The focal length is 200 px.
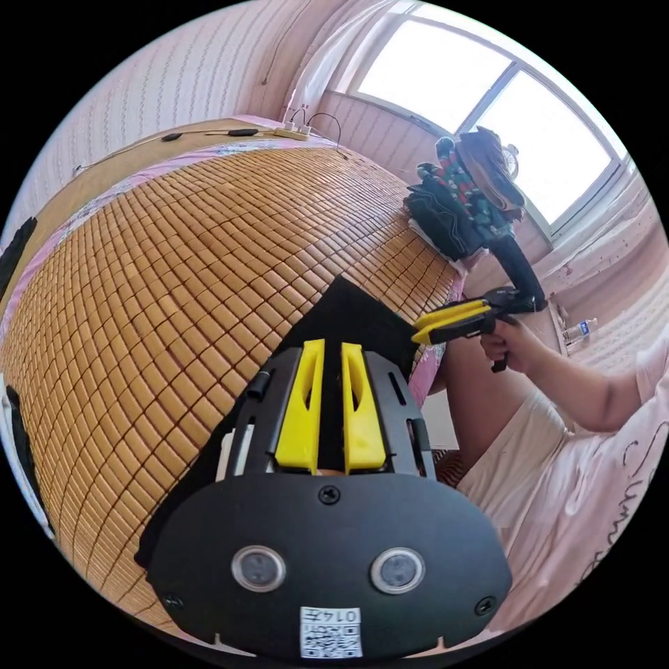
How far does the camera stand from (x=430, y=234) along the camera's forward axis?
25.76 inches

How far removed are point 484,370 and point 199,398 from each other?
24.49 inches

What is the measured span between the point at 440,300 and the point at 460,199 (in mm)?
383

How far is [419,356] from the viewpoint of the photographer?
41.4 cm

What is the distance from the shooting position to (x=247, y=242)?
38.8 centimetres

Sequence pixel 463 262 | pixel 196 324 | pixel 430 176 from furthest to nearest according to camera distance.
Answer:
pixel 463 262 → pixel 430 176 → pixel 196 324

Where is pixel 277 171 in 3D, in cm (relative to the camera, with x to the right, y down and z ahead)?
(-23.6, -67.5, 58.1)

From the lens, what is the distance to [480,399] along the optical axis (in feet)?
1.33

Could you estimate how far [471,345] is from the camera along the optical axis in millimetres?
486

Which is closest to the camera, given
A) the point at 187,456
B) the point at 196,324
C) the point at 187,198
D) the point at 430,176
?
the point at 187,456

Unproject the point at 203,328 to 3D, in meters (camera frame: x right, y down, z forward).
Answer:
(-0.220, -0.022, 0.283)

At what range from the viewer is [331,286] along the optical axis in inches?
15.46

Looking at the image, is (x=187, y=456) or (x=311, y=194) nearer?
(x=187, y=456)

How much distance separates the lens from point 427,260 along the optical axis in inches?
24.12

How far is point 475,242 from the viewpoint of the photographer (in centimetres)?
54.0

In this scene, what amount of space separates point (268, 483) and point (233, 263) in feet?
1.36

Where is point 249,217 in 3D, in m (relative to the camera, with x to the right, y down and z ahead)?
(-0.227, -0.327, 0.425)

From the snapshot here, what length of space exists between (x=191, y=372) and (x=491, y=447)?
23.58 inches

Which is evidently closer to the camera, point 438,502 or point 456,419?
point 438,502

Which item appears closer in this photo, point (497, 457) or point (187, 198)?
point (497, 457)

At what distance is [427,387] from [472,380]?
0.504ft

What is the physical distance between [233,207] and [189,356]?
430mm

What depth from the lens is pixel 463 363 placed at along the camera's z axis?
49.0 cm
